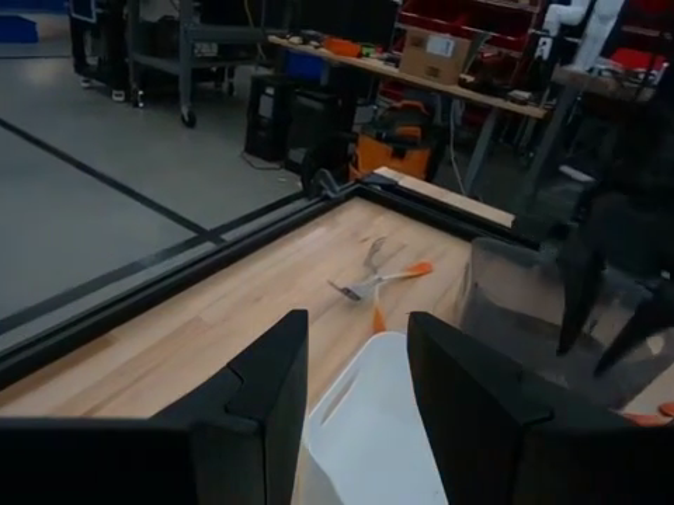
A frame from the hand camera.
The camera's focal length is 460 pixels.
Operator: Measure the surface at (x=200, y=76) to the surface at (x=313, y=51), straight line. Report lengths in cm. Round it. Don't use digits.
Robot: one hundred forty-seven centimetres
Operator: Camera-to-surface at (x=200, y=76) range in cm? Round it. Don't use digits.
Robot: three hundred ninety centimetres
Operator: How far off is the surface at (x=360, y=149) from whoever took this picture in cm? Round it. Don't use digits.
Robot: two hundred seventy-four centimetres
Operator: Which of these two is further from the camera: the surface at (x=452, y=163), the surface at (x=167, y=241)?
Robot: the surface at (x=452, y=163)
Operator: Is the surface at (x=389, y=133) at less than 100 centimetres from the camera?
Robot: no
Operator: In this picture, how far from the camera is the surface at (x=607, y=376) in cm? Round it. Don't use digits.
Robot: thirty-nine centimetres
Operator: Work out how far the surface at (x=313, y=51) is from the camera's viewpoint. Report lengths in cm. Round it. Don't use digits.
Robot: two hundred eighty-nine centimetres
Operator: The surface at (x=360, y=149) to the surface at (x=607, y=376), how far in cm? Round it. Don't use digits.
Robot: two hundred forty-six centimetres
